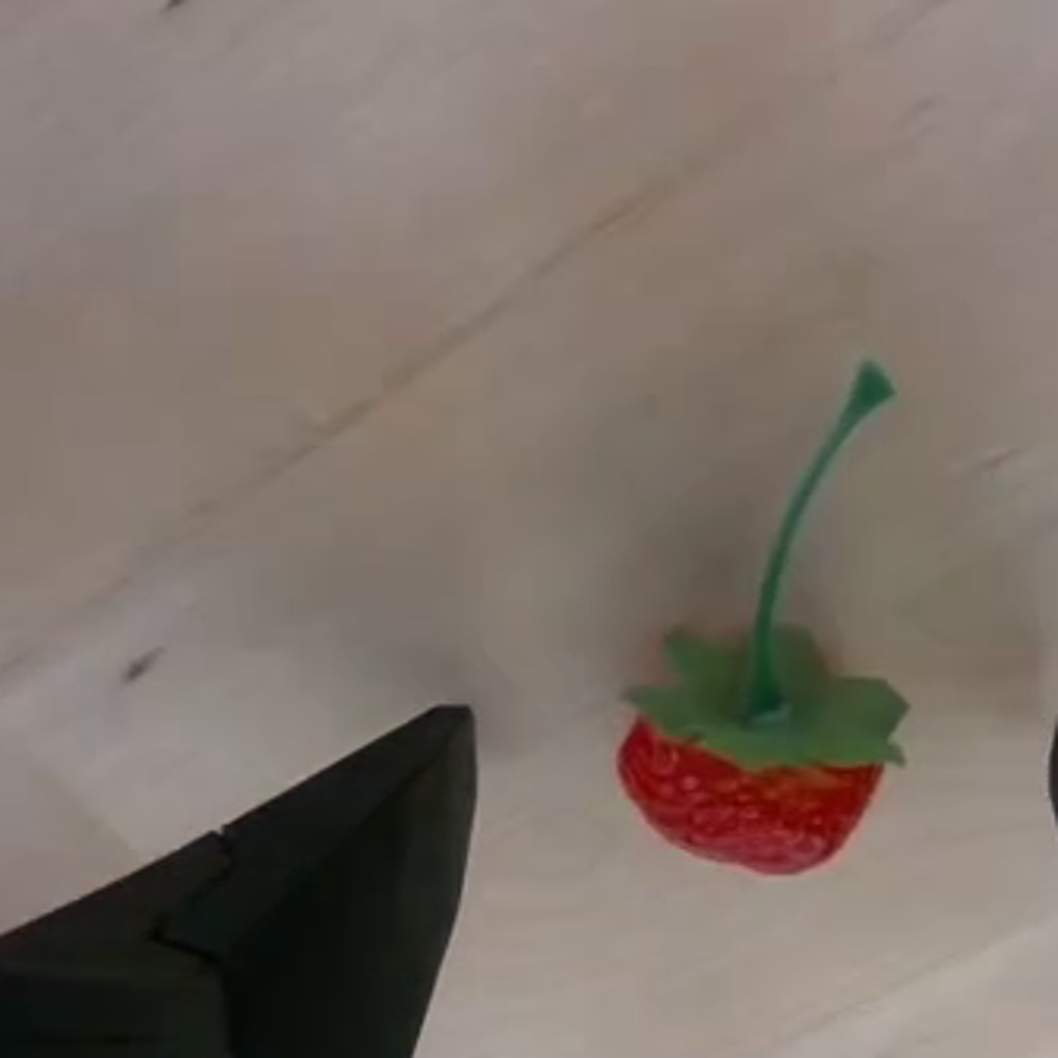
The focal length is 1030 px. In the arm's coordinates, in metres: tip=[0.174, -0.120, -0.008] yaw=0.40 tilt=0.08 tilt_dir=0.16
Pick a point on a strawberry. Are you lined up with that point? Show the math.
Strawberry: pixel (756, 750)
Spot straight below the gripper: (738, 747)
Offset right in the picture ≈ 0.000 m
Offset up in the picture ≈ 0.003 m
Picture right, in the arm's axes = (cos(yaw), sin(yaw)) = (cos(0.40), sin(0.40)) = (0.921, 0.389)
Picture up, in the arm's axes = (-sin(yaw), cos(yaw)) = (-0.389, 0.921)
Move = offset right × picture right + offset up × picture up = 0.000 × (0.921, 0.389) + 0.003 × (-0.389, 0.921) = (-0.001, 0.003) m
New position = tip + move = (0.174, -0.120) + (-0.001, 0.003) = (0.173, -0.117) m
Distance to move = √((-0.001)² + 0.003²) = 0.003 m
Lined up (within 0.02 m)? 0.003 < 0.02, so yes
